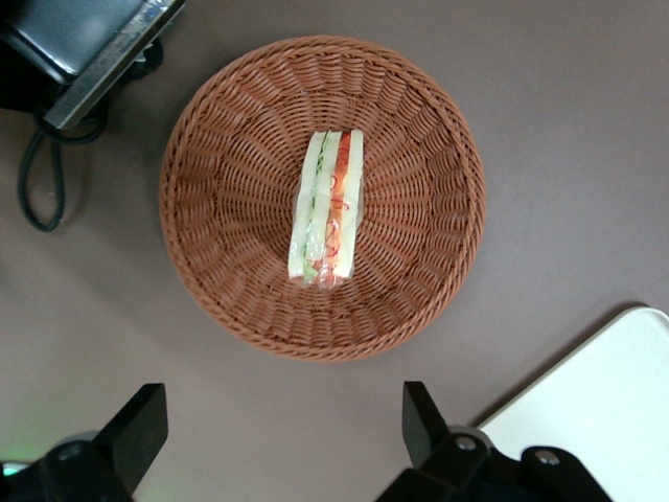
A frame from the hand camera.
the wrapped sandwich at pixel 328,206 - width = 5.2cm
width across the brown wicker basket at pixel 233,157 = 29.0cm
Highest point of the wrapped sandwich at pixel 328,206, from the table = 13.1cm
